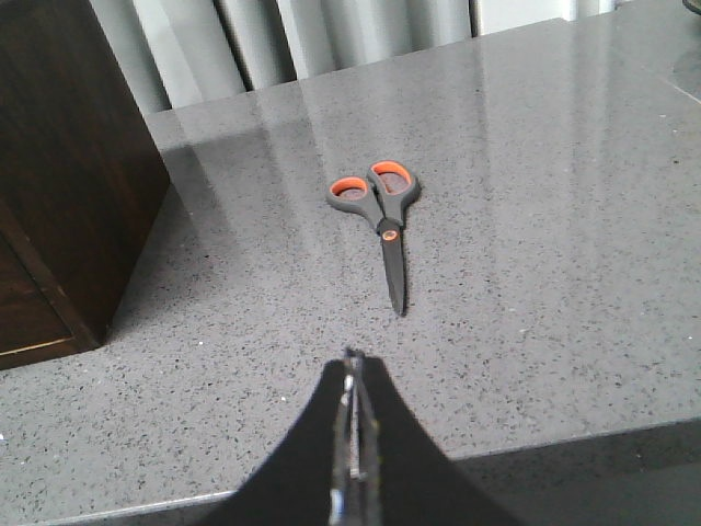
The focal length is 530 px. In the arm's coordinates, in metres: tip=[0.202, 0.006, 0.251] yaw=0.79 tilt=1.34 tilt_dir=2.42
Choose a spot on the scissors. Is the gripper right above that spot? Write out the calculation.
Scissors: pixel (377, 213)
Going straight down, the gripper lands: below the image
Gap right in the image ≈ -0.009 m
Gap up in the image ≈ 0.292 m
Image right, in the arm's axes = (cos(yaw), sin(yaw)) = (cos(0.79), sin(0.79)) = (0.704, 0.710)
Image up, in the arm's axes = (-sin(yaw), cos(yaw)) = (-0.710, 0.704)
Move = gap right × image right + gap up × image up = -0.009 × (0.704, 0.710) + 0.292 × (-0.710, 0.704) = (-0.214, 0.199) m
Target = tip + move = (0.202, 0.006) + (-0.214, 0.199) = (-0.012, 0.205) m
Length of the move = √((-0.214)² + 0.199²) = 0.292 m
Lined up (within 0.02 m)? 0.292 ≥ 0.02, so no
